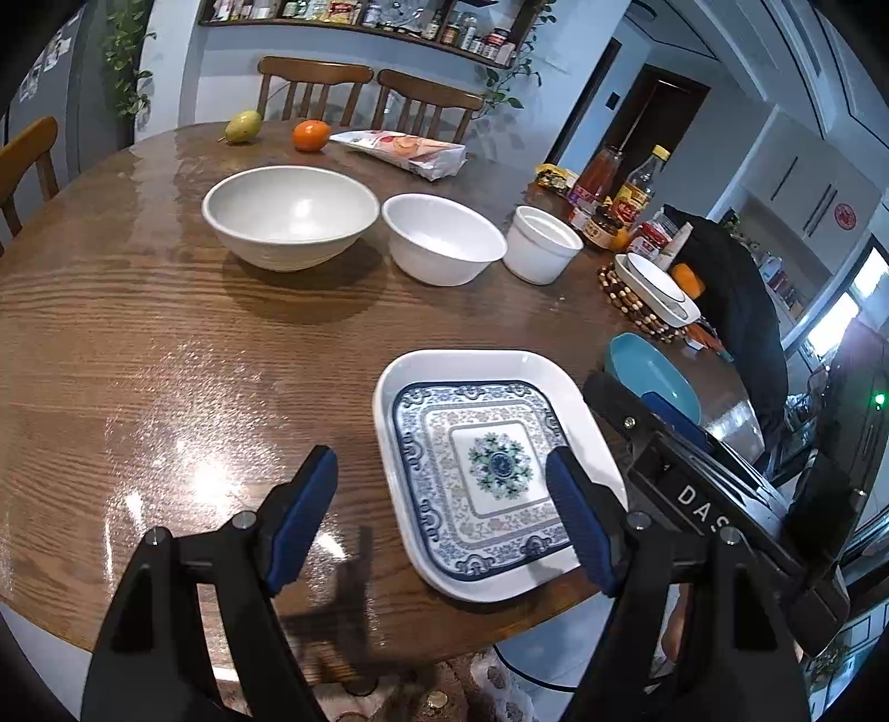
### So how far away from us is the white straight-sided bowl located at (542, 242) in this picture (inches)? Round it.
12 in.

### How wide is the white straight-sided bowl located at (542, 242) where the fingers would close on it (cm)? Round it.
7 cm.

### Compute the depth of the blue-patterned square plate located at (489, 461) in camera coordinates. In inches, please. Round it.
8 in.

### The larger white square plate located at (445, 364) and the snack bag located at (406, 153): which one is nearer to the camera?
The larger white square plate.

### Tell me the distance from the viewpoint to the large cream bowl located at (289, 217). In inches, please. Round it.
10 in.

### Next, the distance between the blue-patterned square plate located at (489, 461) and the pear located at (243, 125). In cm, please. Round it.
57 cm.

